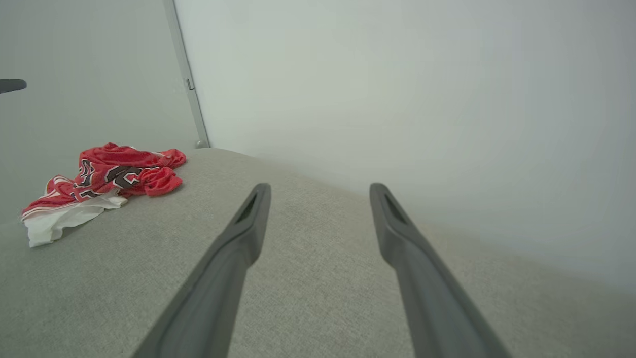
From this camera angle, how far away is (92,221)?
350mm

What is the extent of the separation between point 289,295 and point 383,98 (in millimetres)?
400

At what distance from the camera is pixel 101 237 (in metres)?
0.320

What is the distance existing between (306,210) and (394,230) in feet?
0.964

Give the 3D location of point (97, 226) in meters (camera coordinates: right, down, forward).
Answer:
(-0.315, 0.069, 0.339)

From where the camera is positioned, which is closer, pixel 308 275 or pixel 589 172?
pixel 308 275

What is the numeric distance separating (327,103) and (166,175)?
1.184ft

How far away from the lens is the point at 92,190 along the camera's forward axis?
354mm

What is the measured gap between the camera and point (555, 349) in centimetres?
19.8

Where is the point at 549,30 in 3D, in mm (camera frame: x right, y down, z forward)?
(315, -202, 317)

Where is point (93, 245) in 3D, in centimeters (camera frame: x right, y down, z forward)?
(-29.0, 8.6, 30.6)

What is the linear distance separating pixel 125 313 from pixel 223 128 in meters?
0.723

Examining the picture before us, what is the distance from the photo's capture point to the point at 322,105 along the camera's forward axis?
577 millimetres

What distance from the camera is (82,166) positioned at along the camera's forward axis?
36.9cm

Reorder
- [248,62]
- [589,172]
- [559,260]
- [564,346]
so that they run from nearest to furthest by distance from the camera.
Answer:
[564,346], [589,172], [559,260], [248,62]

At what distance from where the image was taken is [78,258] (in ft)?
0.943

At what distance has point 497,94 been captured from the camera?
14.93 inches

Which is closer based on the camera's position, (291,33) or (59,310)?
(59,310)

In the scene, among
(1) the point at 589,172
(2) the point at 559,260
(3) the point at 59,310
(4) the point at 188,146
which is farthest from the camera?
(4) the point at 188,146

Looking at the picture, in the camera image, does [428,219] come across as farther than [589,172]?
Yes

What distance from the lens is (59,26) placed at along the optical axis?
550 mm

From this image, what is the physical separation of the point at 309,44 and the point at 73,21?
603mm

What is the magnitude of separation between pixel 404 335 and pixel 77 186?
0.485 metres
